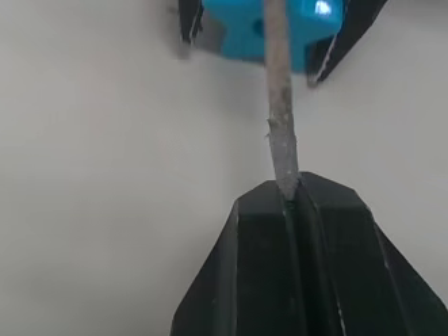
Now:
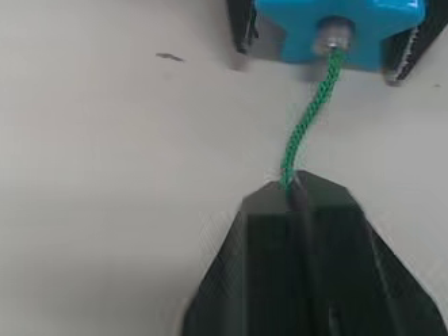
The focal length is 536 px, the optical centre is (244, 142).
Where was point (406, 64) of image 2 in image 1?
[325, 68]
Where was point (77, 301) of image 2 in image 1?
[10, 200]
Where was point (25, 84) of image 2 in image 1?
[5, 23]
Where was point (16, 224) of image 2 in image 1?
out of view
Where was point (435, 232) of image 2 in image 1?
hidden
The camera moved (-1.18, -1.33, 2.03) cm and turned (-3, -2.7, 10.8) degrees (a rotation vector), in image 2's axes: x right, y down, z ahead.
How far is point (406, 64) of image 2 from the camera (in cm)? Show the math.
In image 1: (325, 68)
Lens distortion: small
Corrected for the turn = (325, 68) rotated by (3, 2.7, -10.8) degrees = (333, 22)
Shift in x = 333 − 406 = -73 px
Pixels from centre = 333 − 244 = 89 px
Depth = (focal length × move right − pixels from centre × move ahead) ÷ shift = (536 × (-1.18) − 89 × 2.03) ÷ (-73) = (-632.48 − 180.67) ÷ (-73) = -813.15 ÷ (-73) = 11.1 cm
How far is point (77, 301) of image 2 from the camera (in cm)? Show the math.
In image 1: (10, 200)
Lens distortion: small
Corrected for the turn = (10, 200) rotated by (3, 2.7, -10.8) degrees = (53, 210)
Shift in y = 210 − 301 = -91 px
Pixels from centre = 210 − 142 = 68 px
Depth = (focal length × move down − pixels from centre × move ahead) ÷ shift = (536 × (-1.33) − 68 × 2.03) ÷ (-91) = (-712.88 − 138.04) ÷ (-91) = -850.92 ÷ (-91) = 9.4 cm
